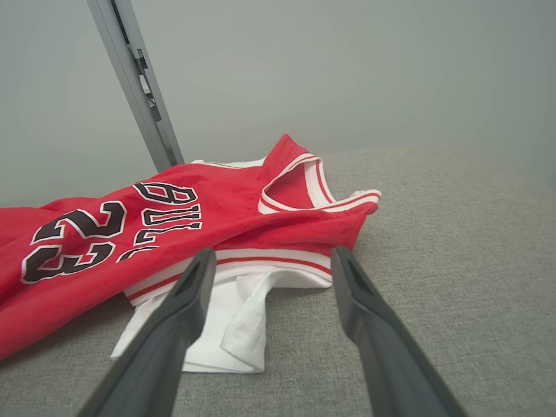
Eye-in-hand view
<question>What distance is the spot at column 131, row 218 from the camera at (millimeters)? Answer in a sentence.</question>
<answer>It's 275 millimetres away.</answer>
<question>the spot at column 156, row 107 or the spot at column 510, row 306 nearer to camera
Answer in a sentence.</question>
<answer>It's the spot at column 510, row 306.</answer>
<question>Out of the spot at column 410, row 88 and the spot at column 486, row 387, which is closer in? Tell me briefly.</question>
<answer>the spot at column 486, row 387</answer>
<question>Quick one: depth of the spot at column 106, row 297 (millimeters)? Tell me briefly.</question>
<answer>Maybe 174 millimetres.</answer>
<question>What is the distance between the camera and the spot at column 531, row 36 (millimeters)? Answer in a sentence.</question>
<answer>That's 549 millimetres.</answer>
